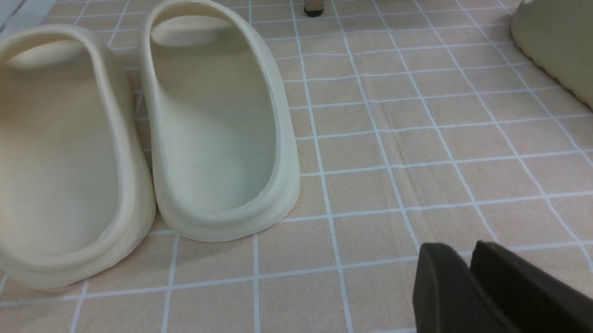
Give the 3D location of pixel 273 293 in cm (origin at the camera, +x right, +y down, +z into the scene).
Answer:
(-1.4, 6.8, 23.1)

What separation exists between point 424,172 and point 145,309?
0.651 feet

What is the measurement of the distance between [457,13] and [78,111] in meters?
0.391

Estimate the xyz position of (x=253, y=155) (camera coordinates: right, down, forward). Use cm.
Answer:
(-3.1, -1.1, 28.2)

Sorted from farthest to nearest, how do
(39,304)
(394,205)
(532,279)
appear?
(394,205)
(39,304)
(532,279)

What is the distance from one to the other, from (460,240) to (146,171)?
0.662 ft

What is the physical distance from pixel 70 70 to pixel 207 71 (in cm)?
10.3

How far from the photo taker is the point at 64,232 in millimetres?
242

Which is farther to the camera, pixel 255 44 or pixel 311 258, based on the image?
pixel 255 44

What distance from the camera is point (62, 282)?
22.7 centimetres

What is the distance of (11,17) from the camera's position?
1.567 feet

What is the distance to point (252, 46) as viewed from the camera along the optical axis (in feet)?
0.990

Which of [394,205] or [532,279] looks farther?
[394,205]

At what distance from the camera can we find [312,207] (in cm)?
27.4

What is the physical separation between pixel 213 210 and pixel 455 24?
0.343m

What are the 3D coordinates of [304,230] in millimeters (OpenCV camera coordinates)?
(3, 37, 261)

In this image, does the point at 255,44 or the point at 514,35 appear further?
the point at 514,35

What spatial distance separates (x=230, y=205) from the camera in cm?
25.5

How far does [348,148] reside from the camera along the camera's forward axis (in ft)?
1.029

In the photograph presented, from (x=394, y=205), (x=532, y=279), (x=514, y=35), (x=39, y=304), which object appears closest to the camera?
(x=532, y=279)

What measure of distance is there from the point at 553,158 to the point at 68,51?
37.3 centimetres

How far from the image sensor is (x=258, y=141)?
28.9 cm

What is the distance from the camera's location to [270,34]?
43.8cm
